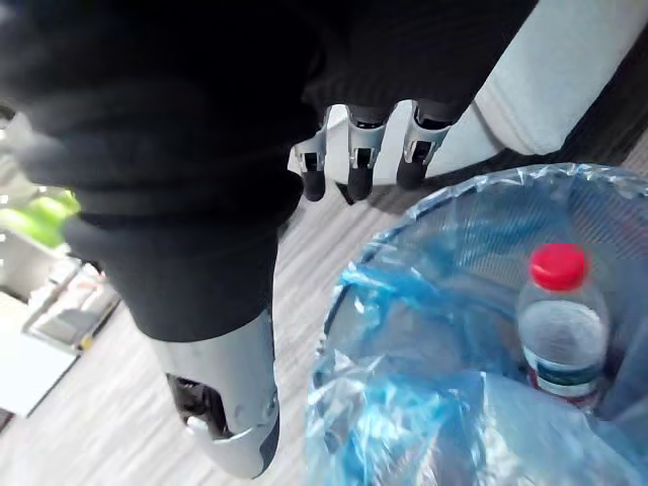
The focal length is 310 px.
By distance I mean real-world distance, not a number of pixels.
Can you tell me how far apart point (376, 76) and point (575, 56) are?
0.401 meters

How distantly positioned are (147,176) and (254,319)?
0.042m

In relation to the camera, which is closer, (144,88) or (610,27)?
(144,88)

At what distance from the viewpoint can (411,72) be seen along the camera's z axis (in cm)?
6.8

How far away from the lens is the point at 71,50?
3.8 cm

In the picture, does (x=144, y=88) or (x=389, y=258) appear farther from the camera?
(x=389, y=258)

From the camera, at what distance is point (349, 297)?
246 mm

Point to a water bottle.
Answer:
(559, 328)

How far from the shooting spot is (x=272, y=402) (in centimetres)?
10.1

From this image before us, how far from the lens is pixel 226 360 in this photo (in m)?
0.075

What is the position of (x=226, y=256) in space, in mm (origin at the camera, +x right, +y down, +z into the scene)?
(-17, 0, 58)

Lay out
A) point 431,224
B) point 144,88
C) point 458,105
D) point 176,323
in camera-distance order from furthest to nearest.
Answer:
point 431,224 > point 458,105 > point 176,323 > point 144,88

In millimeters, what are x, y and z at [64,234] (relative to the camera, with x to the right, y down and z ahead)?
(-52, -4, 63)

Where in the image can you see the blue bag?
[405,424]

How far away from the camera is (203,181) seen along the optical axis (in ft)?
0.170

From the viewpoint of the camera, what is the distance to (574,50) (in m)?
0.315

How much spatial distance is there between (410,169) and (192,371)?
14.3 cm

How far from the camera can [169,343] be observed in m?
0.070

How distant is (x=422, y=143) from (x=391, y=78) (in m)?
0.094
